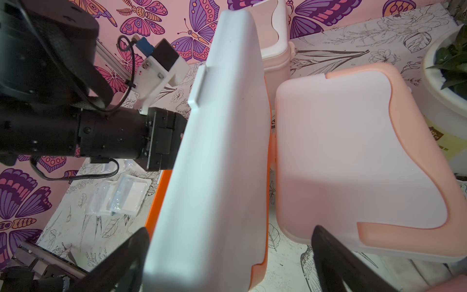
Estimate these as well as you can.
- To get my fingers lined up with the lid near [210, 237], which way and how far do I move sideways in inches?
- left 0.3 inches
